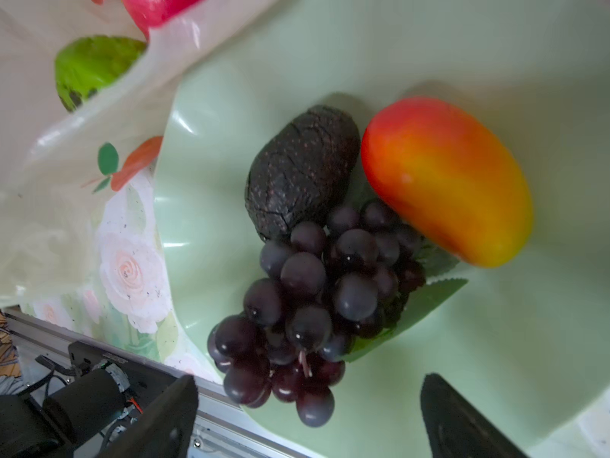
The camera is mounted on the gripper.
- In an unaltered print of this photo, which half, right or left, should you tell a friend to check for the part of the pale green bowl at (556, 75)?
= right
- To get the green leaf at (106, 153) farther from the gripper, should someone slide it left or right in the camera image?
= left
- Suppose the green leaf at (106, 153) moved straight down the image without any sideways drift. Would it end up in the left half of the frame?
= yes
